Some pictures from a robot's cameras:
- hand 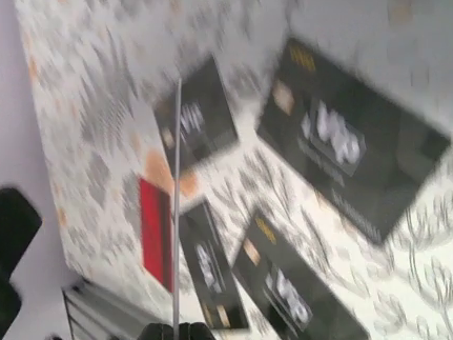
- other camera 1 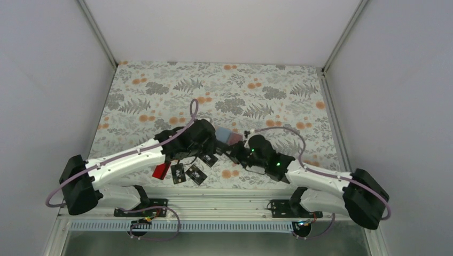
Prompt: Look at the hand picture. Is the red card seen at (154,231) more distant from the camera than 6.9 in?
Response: Yes.

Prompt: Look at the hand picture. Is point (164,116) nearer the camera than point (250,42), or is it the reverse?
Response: point (250,42)

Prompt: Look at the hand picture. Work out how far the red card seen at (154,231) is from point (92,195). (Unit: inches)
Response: 5.6

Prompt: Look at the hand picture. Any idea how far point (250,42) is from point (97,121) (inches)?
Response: 9.4

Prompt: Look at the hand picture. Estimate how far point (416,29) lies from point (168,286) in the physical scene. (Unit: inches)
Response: 10.3

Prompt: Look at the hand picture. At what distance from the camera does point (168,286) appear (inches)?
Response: 13.8

